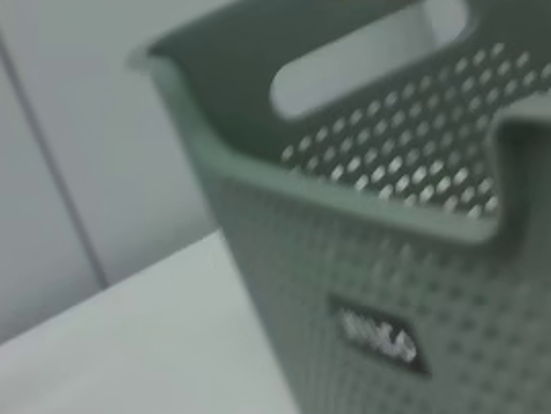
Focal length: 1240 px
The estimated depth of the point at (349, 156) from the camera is sixty centimetres.
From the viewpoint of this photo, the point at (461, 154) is sixty-two centimetres away.
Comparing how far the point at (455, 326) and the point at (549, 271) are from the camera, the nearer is the point at (549, 271).
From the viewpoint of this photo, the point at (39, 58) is eighty-two centimetres away.
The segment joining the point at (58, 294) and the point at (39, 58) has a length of sixteen centimetres.
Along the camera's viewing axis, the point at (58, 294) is eighty-five centimetres out.
